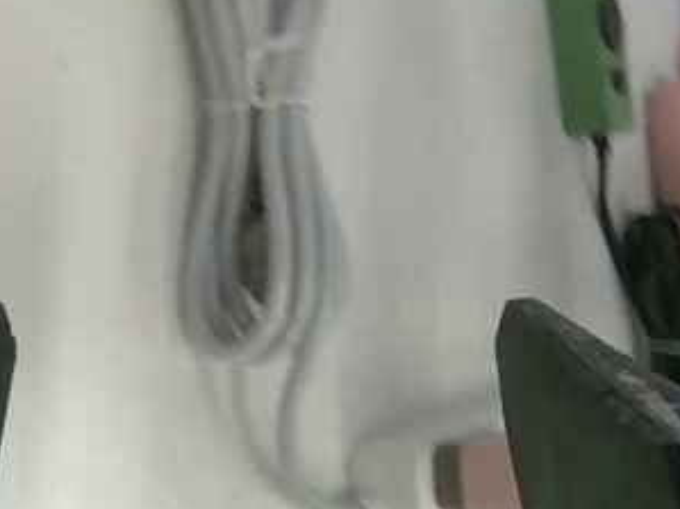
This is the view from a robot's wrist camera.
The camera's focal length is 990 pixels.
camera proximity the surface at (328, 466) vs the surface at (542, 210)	the surface at (328, 466)
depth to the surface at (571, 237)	0.583 m
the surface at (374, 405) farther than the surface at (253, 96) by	0.088 m
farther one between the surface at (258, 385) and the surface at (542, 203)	the surface at (542, 203)
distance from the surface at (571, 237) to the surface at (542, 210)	0.039 m
